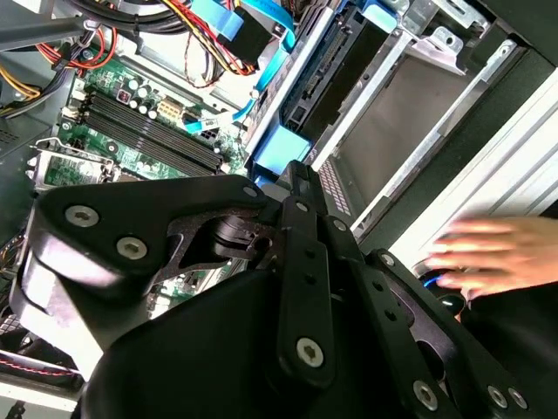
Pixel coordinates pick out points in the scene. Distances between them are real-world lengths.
Q: How much is the distance from point (537, 139) to point (364, 19)? Tell me briefly.
A: Just about 12.3 inches.
Q: How much is the distance from point (461, 394) to point (98, 99)? Tell me briefly.
A: Just about 13.1 inches.
Q: How much is the distance from point (36, 245) to point (309, 246)? Tell me briefly.
A: Just about 2.5 inches.
Q: 4 inches — is point (364, 19) closer than that to the camera?
A: no
